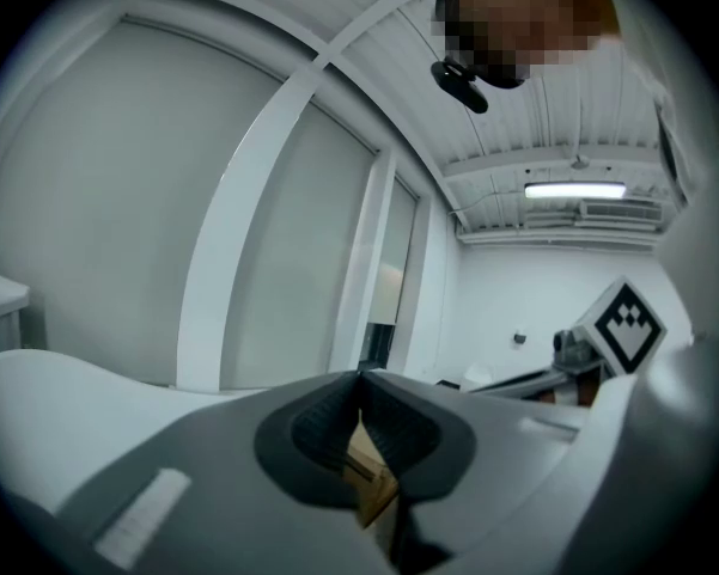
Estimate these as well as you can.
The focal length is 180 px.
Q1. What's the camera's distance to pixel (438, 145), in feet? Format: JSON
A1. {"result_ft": 5.2}

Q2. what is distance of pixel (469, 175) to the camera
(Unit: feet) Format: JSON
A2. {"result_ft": 5.5}

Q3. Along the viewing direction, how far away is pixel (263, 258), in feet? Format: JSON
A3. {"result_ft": 3.2}

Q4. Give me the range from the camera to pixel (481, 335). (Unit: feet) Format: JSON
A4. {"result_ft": 8.7}

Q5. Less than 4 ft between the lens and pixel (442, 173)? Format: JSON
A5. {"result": false}

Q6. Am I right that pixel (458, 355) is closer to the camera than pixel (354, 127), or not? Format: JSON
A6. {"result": false}

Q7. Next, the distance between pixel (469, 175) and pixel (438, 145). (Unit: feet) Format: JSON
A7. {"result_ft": 1.6}

